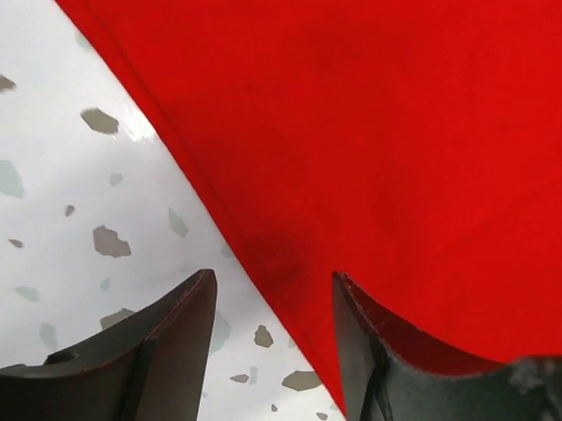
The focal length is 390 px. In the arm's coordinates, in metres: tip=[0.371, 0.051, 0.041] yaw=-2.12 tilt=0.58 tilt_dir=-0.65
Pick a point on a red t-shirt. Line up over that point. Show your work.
Red t-shirt: pixel (387, 121)
Where the gripper would land: (270, 253)
Offset right in the image ≈ 0.049 m
Offset up in the image ≈ 0.057 m
Image right, in the arm's axes = (cos(yaw), sin(yaw)) = (cos(-2.12), sin(-2.12)) = (-0.522, -0.853)
Image up, in the arm's axes = (-sin(yaw), cos(yaw)) = (0.853, -0.522)
Move = offset right × image right + offset up × image up = 0.049 × (-0.522, -0.853) + 0.057 × (0.853, -0.522) = (0.023, -0.072) m
Goal = tip + move = (0.371, 0.051) + (0.023, -0.072) = (0.394, -0.021) m
Distance to move = √(0.023² + (-0.072)²) = 0.076 m
Lined up to begin with (within 0.02 m)? 0.076 ≥ 0.02, so no
